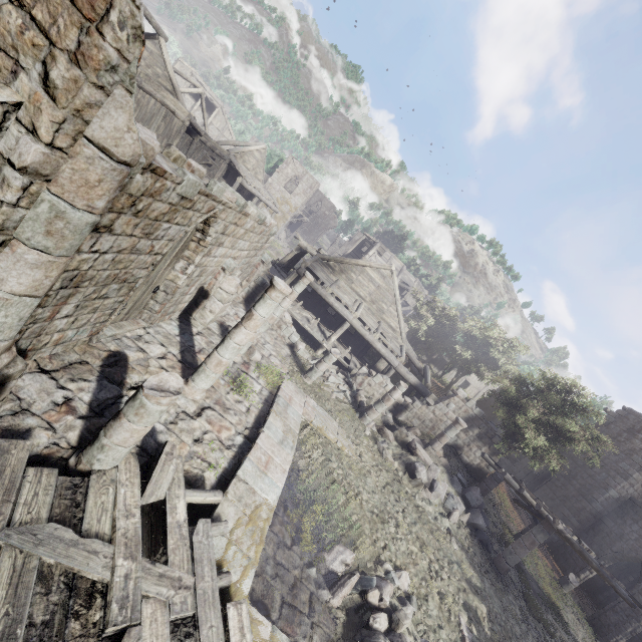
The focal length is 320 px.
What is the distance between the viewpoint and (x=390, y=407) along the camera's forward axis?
1850 cm

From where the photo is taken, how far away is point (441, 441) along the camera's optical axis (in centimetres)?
1585

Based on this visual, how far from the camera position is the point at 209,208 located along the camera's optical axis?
294 inches

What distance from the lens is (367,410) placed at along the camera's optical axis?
52.1 ft

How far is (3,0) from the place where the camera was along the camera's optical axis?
105 inches

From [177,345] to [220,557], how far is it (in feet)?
20.6

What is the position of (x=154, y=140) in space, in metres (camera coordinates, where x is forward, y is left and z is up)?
(4.50, 2.33, 2.52)

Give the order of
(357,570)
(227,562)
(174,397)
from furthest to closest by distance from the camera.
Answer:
(357,570), (227,562), (174,397)

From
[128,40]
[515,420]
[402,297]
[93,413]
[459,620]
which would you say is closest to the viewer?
[128,40]

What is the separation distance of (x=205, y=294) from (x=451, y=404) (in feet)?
47.5

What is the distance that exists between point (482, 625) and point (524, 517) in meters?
13.3

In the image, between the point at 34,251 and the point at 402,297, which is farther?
the point at 402,297

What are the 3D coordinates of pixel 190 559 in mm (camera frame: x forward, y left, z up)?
(5051, 2060, -3749)

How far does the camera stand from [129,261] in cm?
634

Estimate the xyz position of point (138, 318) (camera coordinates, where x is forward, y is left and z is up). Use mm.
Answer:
(9445, 5357, 74)

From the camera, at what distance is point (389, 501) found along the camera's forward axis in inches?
474

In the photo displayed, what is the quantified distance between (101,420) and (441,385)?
34.4 m

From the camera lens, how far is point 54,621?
3.63 meters

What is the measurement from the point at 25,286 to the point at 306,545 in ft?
26.7

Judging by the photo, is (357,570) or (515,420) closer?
(357,570)

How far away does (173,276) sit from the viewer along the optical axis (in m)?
9.12

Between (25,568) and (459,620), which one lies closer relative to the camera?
(25,568)

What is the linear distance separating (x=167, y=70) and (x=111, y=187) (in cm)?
2524
